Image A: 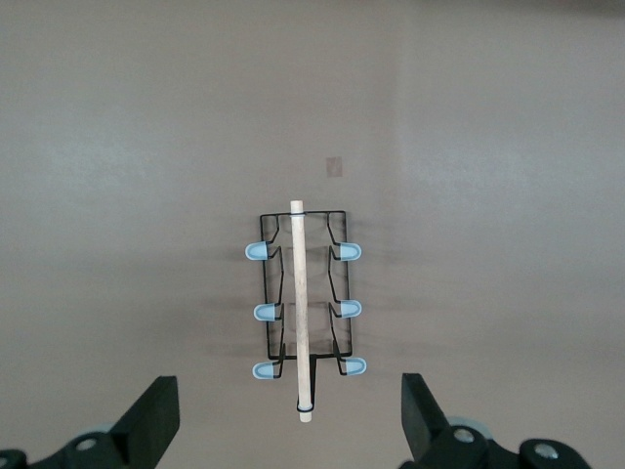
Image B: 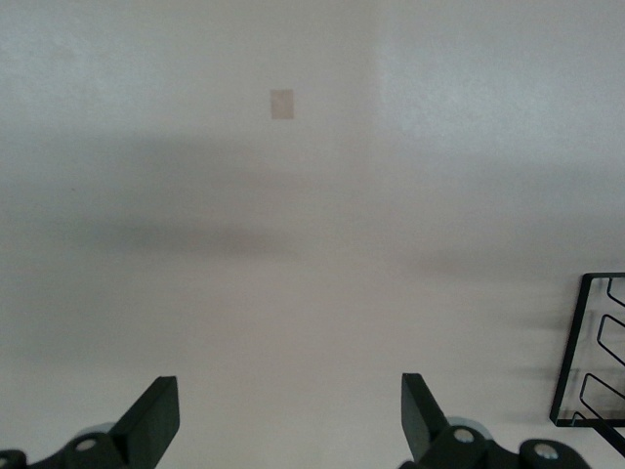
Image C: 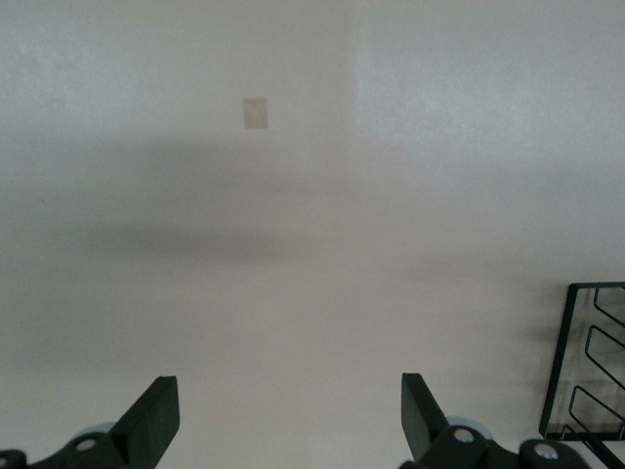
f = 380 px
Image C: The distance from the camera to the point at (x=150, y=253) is 432 mm.
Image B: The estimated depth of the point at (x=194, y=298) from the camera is 466 mm.
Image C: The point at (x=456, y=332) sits 469 mm from the camera.
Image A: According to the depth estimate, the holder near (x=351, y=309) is 447 mm from the camera.
